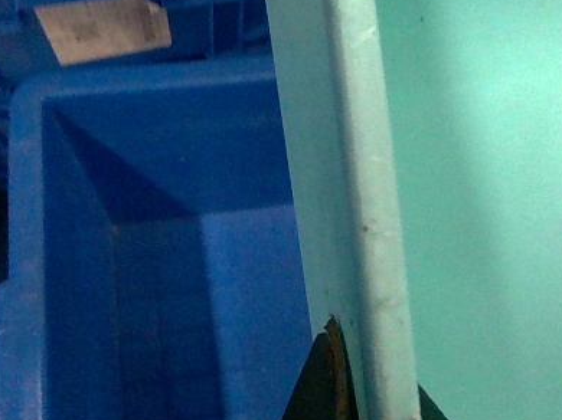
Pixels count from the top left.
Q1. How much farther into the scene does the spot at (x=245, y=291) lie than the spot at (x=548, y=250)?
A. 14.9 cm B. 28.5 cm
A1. B. 28.5 cm

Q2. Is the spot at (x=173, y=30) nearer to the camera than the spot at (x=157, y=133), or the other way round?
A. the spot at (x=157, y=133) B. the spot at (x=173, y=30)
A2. A. the spot at (x=157, y=133)

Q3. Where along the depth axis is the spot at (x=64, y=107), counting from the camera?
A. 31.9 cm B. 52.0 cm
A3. A. 31.9 cm

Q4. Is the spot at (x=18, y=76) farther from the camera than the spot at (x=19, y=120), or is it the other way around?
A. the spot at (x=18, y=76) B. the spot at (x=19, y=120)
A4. A. the spot at (x=18, y=76)

